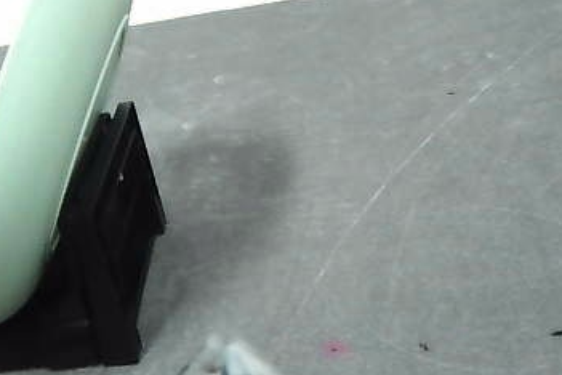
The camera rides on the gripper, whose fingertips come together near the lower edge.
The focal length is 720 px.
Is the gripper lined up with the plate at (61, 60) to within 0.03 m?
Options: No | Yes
No
